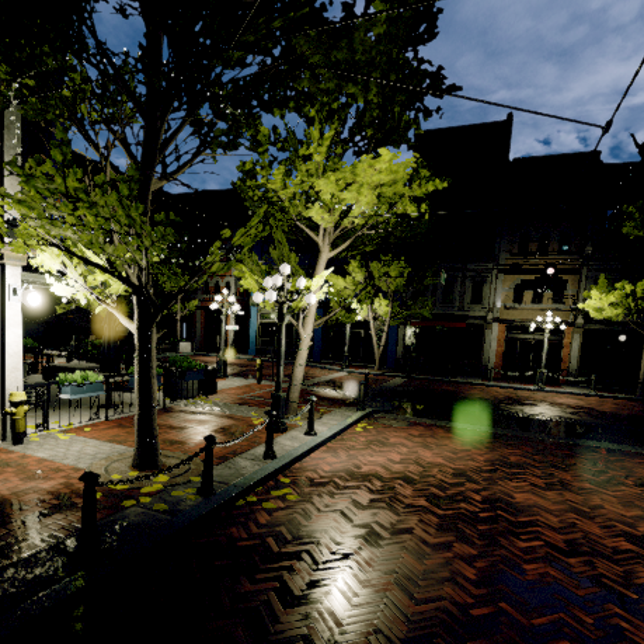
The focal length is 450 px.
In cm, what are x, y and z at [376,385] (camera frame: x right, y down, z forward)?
(244, 293, 2045)

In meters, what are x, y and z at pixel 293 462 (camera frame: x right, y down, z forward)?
(-0.51, 2.57, 7.93)

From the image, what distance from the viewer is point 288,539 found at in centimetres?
510

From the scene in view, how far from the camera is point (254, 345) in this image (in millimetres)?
32119

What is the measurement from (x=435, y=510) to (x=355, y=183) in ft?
22.5

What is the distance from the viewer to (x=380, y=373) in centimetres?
2453

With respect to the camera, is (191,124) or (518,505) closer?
(518,505)

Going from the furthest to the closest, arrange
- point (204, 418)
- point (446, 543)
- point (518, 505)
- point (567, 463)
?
point (204, 418) → point (567, 463) → point (518, 505) → point (446, 543)

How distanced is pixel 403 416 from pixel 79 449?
9.04 m

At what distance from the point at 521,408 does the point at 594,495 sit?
915cm

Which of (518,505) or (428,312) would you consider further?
(428,312)

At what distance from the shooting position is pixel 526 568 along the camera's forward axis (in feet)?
16.2

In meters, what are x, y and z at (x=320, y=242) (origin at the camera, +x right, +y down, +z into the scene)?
(-0.07, -1.92, 11.39)

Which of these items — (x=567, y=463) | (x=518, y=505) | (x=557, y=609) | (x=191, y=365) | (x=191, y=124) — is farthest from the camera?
(x=191, y=365)

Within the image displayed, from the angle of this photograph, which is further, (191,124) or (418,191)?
(418,191)

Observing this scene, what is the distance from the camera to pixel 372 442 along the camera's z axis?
10.0 metres

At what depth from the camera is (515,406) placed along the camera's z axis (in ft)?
55.7

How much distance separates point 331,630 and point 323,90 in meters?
10.1

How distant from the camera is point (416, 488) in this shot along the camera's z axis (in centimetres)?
723

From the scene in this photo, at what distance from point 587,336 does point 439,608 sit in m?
25.3

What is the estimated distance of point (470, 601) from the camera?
4.21m

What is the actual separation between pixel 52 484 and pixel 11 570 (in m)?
2.30

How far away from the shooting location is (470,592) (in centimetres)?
435
